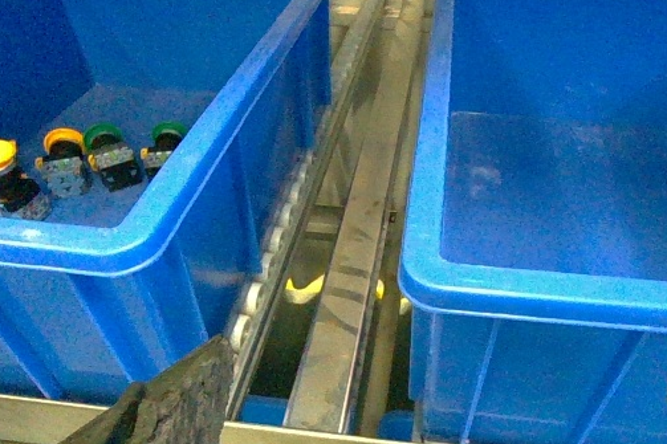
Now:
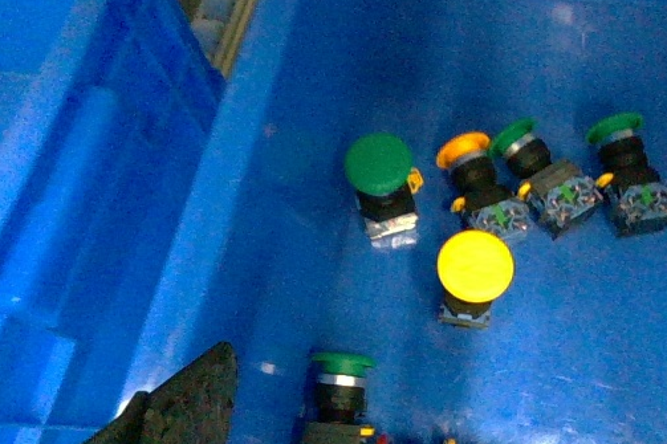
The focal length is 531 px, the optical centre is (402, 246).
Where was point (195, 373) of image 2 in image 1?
on the gripper
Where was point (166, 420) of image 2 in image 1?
on the gripper
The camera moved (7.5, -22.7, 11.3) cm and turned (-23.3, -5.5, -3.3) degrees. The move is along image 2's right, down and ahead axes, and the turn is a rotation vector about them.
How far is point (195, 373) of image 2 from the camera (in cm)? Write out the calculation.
Match in image 1: it moves with the camera, so can't triangulate
Depth ≈ 8.7 cm
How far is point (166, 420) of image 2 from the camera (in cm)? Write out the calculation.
Match in image 1: it moves with the camera, so can't triangulate
Depth ≈ 7.6 cm
